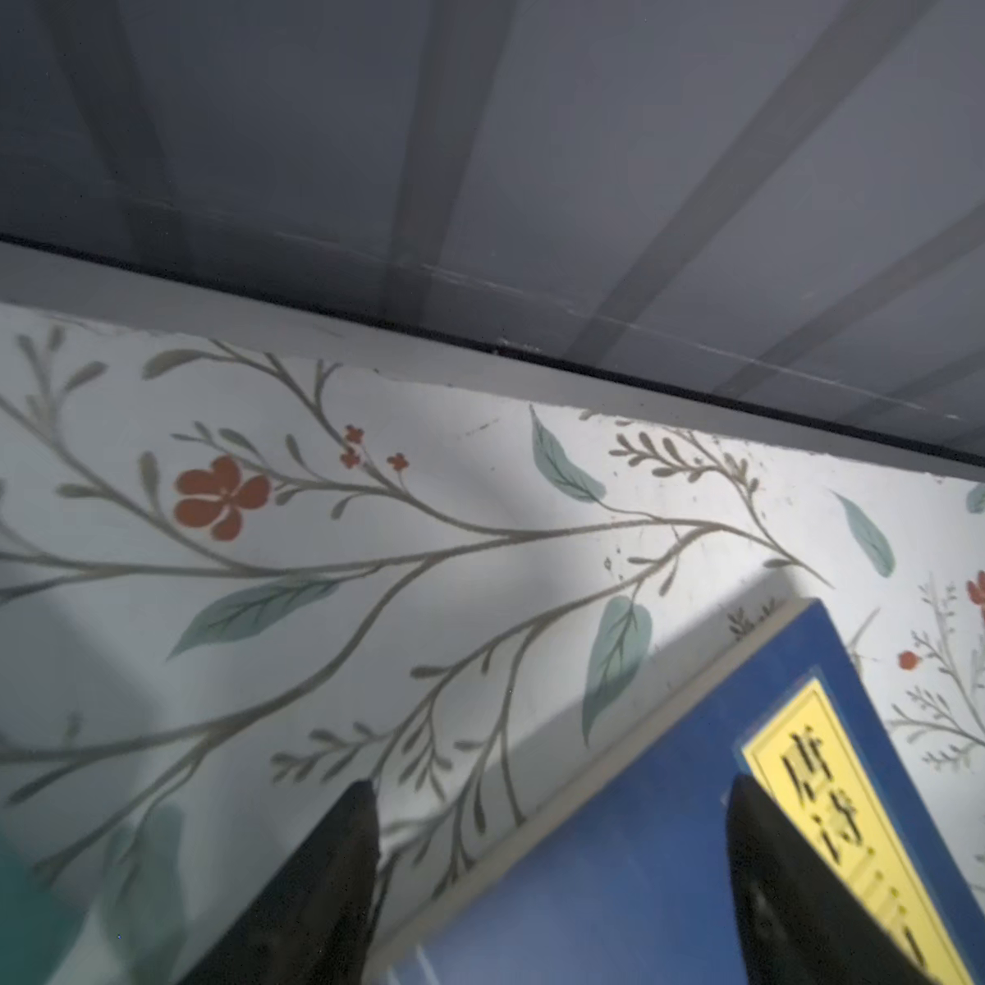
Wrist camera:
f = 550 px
left or right the yellow label @ <804, 761> = right
the blue book @ <611, 904> horizontal side vs hand = right
the yellow label @ <804, 761> z distance from camera = 5 inches
the blue book @ <611, 904> camera depth = 4 inches
